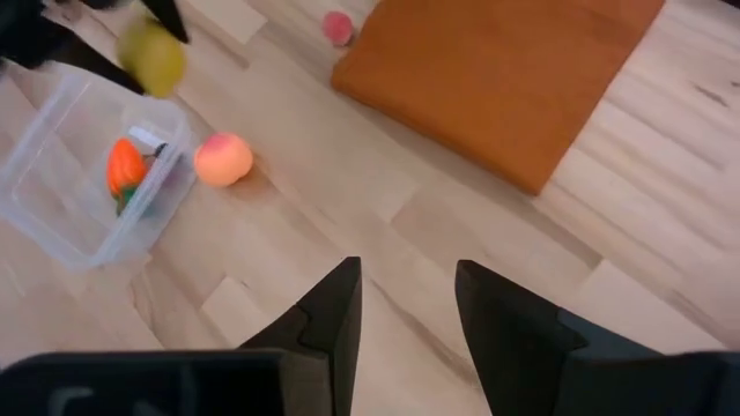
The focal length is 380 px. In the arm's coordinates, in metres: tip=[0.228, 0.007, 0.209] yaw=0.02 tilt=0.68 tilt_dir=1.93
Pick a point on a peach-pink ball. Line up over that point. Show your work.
Peach-pink ball: at (224, 157)
Where the gripper would land: (451, 302)
Offset right in the picture ~ -0.194 m
Offset up in the picture ~ 0.130 m
Picture right, in the arm's axes = (cos(yaw), sin(yaw)) = (cos(0.02), sin(0.02)) = (1.000, 0.020)
Picture up, in the arm's axes = (-sin(yaw), cos(yaw)) = (-0.020, 1.000)
Move = offset right * picture right + offset up * picture up = -0.194 * (1.000, 0.020) + 0.130 * (-0.020, 1.000) = (-0.197, 0.126) m
Goal = tip + move = (0.228, 0.007) + (-0.197, 0.126) = (0.031, 0.133) m
Distance to move = sqrt((-0.197)**2 + 0.126**2) = 0.234 m
Lined up already (within 0.02 m)? 0.234 >= 0.02, so no
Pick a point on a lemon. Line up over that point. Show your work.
Lemon: at (150, 50)
Where the gripper would land: (451, 302)
Offset right in the picture ~ -0.181 m
Offset up in the picture ~ 0.163 m
Picture right, in the arm's axes = (cos(yaw), sin(yaw)) = (cos(0.02), sin(0.02)) = (1.000, 0.020)
Picture up, in the arm's axes = (-sin(yaw), cos(yaw)) = (-0.020, 1.000)
Move = offset right * picture right + offset up * picture up = -0.181 * (1.000, 0.020) + 0.163 * (-0.020, 1.000) = (-0.184, 0.159) m
Goal = tip + move = (0.228, 0.007) + (-0.184, 0.159) = (0.044, 0.166) m
Distance to move = sqrt((-0.184)**2 + 0.159**2) = 0.243 m
Lined up already (within 0.02 m)? 0.243 >= 0.02, so no
